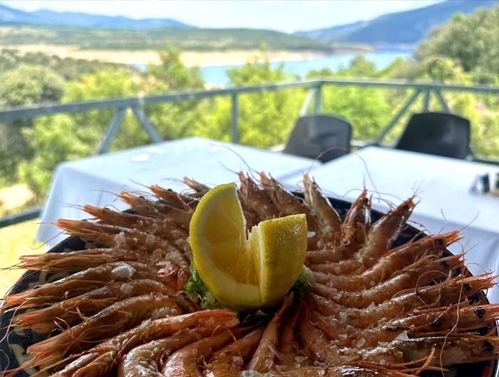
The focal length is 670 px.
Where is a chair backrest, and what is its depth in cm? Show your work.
Pixel: (437, 135)
Edges: (402, 133), (469, 136)
Span in pixels = √((469 − 402)² + (136 − 133)²) = 67 px
Real span ≈ 38.4 cm
Distance = focal length × real span / span in pixels = 670 × 38.4 / 67 = 384.0 cm
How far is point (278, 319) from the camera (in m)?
1.782
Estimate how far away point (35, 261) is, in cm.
187.2
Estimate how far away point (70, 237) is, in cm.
198.0
